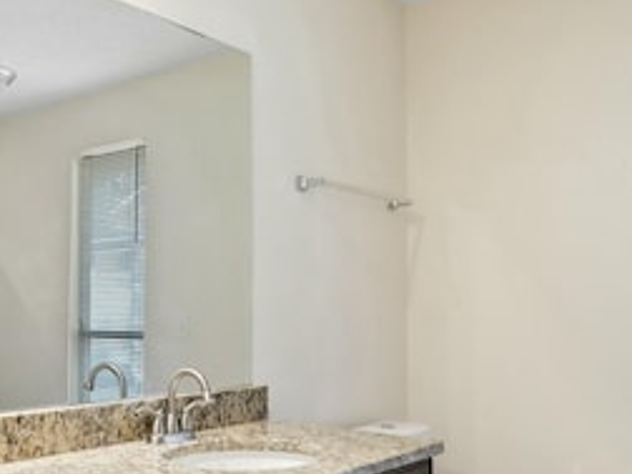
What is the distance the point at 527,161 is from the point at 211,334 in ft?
4.63

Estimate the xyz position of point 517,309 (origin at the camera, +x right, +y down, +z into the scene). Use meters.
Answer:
(0.70, 0.27, 3.05)

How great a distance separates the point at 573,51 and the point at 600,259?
28.4 inches

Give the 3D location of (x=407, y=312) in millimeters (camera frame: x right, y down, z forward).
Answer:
(340, 304, 3249)

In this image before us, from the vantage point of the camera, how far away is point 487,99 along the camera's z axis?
319 cm

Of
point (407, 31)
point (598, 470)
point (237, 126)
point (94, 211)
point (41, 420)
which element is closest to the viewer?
point (41, 420)

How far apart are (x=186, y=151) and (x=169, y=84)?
0.64 feet

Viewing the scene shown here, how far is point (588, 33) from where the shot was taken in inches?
119

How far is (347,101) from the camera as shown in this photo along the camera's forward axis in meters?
2.95

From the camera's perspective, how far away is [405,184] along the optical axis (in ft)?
10.8

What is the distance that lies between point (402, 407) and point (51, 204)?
1775mm

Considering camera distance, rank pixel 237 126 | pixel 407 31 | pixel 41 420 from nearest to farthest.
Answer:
pixel 41 420, pixel 237 126, pixel 407 31

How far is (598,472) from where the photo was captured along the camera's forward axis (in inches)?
112

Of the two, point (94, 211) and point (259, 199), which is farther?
point (259, 199)

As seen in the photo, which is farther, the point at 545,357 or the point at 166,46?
the point at 545,357

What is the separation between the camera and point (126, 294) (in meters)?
2.09

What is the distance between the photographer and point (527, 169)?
3.09 m

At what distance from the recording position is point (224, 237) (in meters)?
2.35

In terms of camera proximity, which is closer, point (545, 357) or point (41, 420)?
point (41, 420)

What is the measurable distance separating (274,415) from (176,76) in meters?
1.05

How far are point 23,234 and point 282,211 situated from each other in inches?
36.8

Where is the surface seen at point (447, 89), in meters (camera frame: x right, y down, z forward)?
(0.47, -0.55, 3.28)

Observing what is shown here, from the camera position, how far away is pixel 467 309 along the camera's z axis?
124 inches
